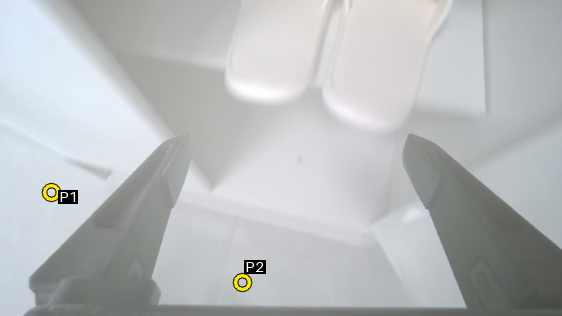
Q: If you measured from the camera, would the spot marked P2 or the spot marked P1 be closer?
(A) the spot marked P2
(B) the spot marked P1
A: A
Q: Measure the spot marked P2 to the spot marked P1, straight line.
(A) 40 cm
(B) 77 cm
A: A
